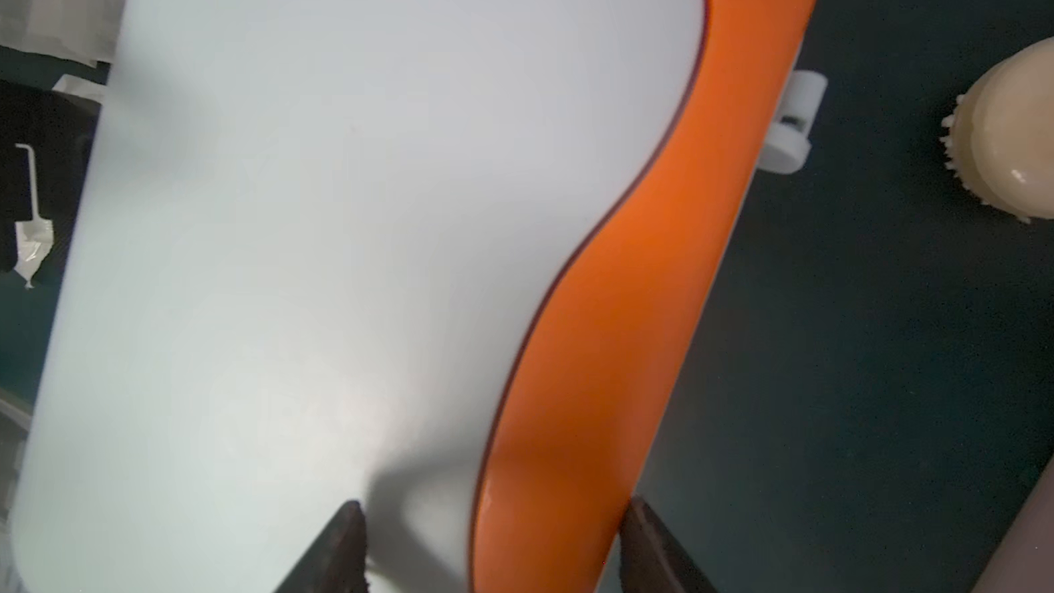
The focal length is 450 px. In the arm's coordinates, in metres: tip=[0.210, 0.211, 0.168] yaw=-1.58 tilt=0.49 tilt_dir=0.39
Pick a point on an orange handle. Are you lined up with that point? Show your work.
Orange handle: at (607, 311)
Going straight down, the gripper lands at: (485, 531)
Gap right in the image ≈ 0.024 m
Gap up in the image ≈ 0.045 m
Image right, in the arm's axes = (cos(yaw), sin(yaw)) = (cos(-1.58), sin(-1.58)) = (-0.009, -1.000)
Image up, in the arm's axes = (-sin(yaw), cos(yaw)) = (1.000, -0.009)
Move = gap right × image right + gap up × image up = 0.024 × (-0.009, -1.000) + 0.045 × (1.000, -0.009) = (0.045, -0.024) m
Goal = tip + move = (0.210, 0.211) + (0.045, -0.024) = (0.255, 0.187) m
Length of the move = √(0.045² + (-0.024)²) = 0.051 m
Lined up (within 0.02 m)? 0.051 ≥ 0.02, so no
